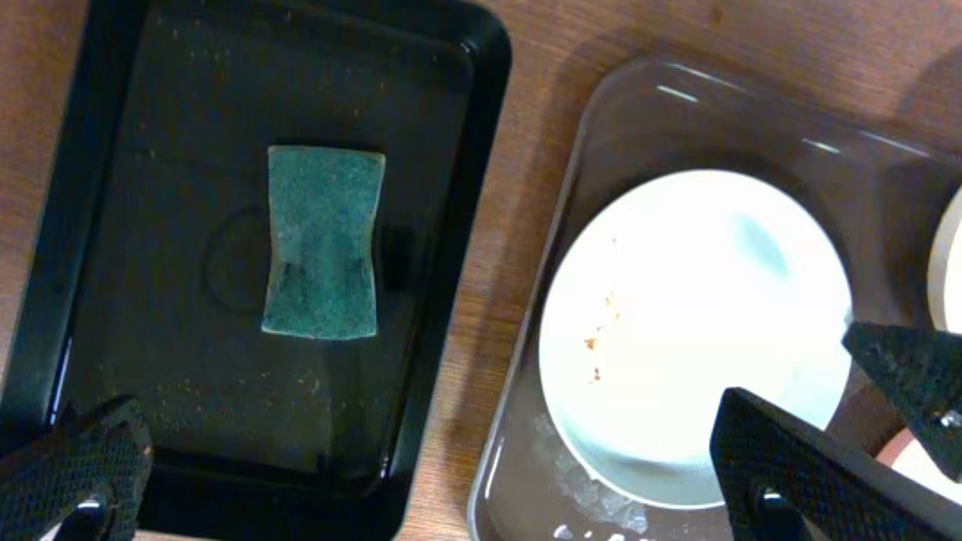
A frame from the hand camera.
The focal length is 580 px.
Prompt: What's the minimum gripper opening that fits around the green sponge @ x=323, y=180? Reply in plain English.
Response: The width of the green sponge @ x=323, y=180 is 46 mm.

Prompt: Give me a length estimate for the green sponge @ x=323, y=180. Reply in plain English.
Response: The overall length of the green sponge @ x=323, y=180 works out to 90 mm.

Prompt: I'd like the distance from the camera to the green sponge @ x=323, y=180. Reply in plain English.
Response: The distance between the lens and the green sponge @ x=323, y=180 is 277 mm.

